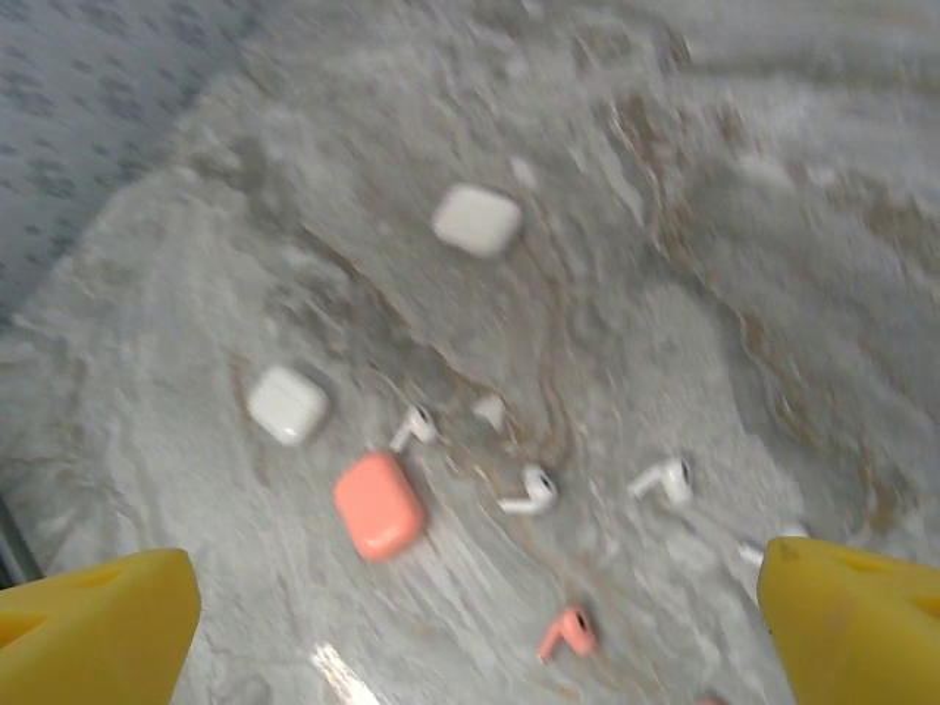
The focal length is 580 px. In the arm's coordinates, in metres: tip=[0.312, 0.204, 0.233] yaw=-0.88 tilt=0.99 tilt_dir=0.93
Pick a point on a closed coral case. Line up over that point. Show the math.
Closed coral case: at (379, 504)
Where the gripper would land: (636, 625)
Offset right in the picture ≈ -0.132 m
Offset up in the picture ≈ 0.065 m
Picture right, in the arm's axes = (cos(yaw), sin(yaw)) = (cos(-0.88), sin(-0.88)) = (0.637, -0.771)
Picture up, in the arm's axes = (-sin(yaw), cos(yaw)) = (0.771, 0.637)
Move = offset right * picture right + offset up * picture up = -0.132 * (0.637, -0.771) + 0.065 * (0.771, 0.637) = (-0.034, 0.143) m
New position = tip + move = (0.312, 0.204) + (-0.034, 0.143) = (0.278, 0.347) m
Distance to move = sqrt((-0.034)^2 + 0.143^2) = 0.147 m
Already lined up (within 0.02 m)? 0.147 >= 0.02, so no
